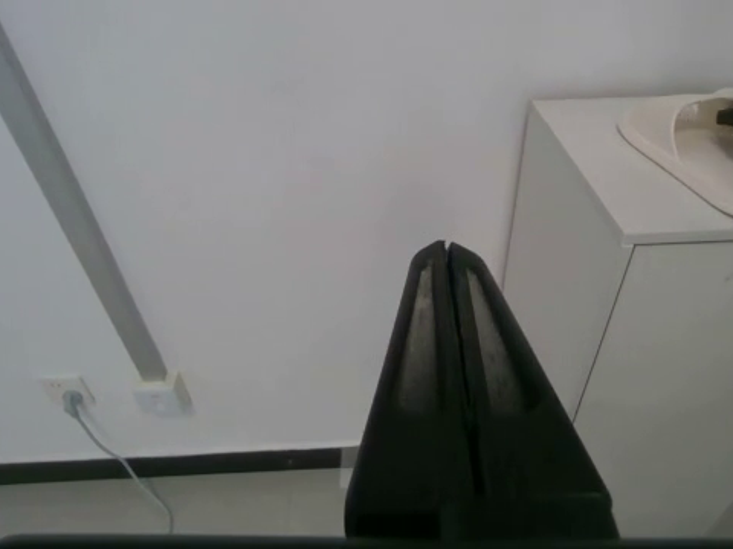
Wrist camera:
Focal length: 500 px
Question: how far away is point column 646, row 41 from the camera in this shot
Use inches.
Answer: 19.6

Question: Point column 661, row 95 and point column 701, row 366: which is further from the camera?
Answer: point column 661, row 95

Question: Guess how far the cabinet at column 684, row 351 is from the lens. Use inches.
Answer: 14.9

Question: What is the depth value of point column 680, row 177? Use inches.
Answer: 14.4

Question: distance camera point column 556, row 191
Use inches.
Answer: 17.7

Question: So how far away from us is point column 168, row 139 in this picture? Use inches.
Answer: 22.2

